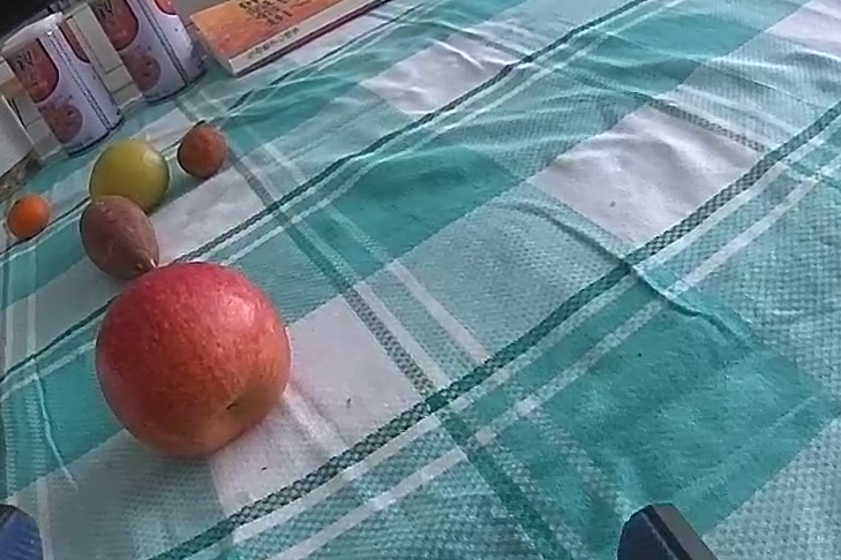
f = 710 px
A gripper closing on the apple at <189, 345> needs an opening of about 7 centimetres.
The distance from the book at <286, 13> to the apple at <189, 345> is 44 centimetres.
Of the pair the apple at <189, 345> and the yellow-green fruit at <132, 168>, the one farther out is the yellow-green fruit.
